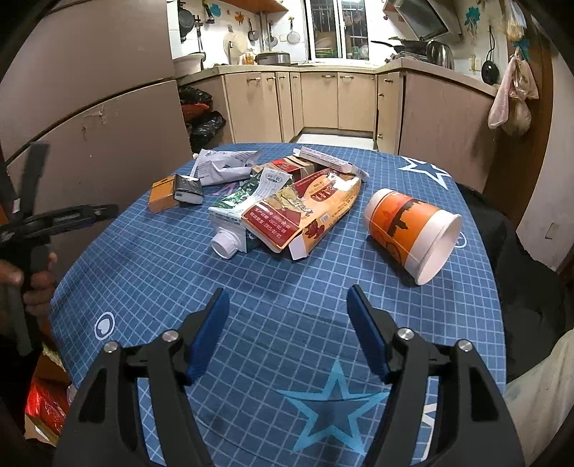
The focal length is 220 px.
From where the picture was taken, point (436, 232) is about 143 millimeters away.
The range from the camera to point (365, 216) is 211 millimeters.
The range from the camera to point (227, 222) is 209 millimeters.
Of point (432, 315) and point (295, 155), nearest the camera position is point (432, 315).
Along the camera's viewing axis, point (301, 126) is 2180 millimeters out.
